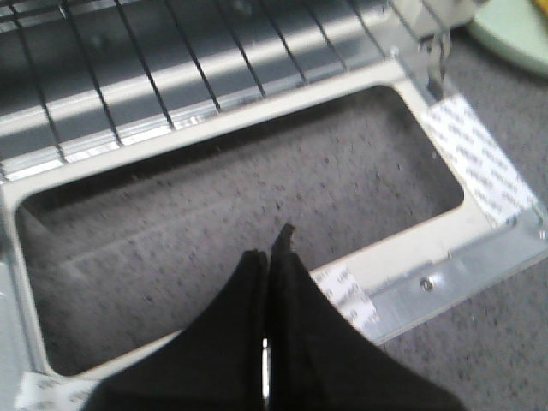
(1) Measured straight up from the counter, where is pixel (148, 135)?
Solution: 4cm
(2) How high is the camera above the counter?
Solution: 23cm
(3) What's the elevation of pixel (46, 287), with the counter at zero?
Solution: 0cm
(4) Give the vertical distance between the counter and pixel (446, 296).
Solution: 3cm
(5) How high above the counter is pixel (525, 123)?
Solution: 0cm
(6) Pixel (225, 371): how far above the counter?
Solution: 16cm
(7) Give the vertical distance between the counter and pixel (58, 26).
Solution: 4cm
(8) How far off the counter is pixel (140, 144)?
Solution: 4cm
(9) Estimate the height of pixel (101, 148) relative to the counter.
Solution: 4cm
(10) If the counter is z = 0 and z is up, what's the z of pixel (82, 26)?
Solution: 4cm
